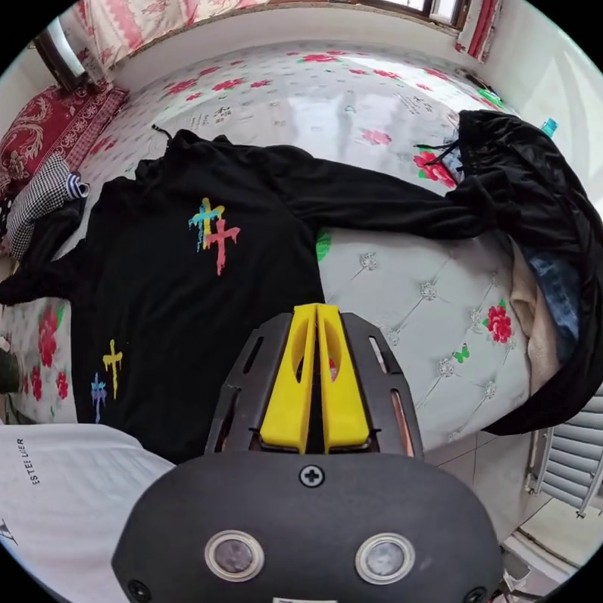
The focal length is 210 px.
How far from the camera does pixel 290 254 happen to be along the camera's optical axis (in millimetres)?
438

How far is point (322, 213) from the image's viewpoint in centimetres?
44.7

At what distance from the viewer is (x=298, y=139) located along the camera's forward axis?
567 mm

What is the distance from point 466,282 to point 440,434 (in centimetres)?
35.2

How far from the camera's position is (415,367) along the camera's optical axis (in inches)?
14.89

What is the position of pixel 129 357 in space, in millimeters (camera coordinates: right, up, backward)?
(-416, -130, -406)

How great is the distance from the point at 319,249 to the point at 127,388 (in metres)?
0.56

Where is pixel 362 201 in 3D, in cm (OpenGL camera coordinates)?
(13.7, 22.9, -44.6)

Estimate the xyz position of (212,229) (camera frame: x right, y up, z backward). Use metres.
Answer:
(-0.214, 0.176, -0.476)

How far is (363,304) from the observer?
41.6 centimetres

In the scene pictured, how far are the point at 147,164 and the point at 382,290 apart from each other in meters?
0.79

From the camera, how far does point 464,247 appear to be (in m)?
0.44

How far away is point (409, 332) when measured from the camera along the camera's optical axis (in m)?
0.40

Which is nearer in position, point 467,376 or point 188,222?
point 467,376

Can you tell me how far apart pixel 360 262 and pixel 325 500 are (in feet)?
1.44

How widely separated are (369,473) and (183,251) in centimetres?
54.7

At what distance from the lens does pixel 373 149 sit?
0.54 meters

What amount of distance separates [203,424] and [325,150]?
0.77 m

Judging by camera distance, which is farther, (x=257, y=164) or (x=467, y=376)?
(x=257, y=164)

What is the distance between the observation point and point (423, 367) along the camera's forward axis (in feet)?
1.24
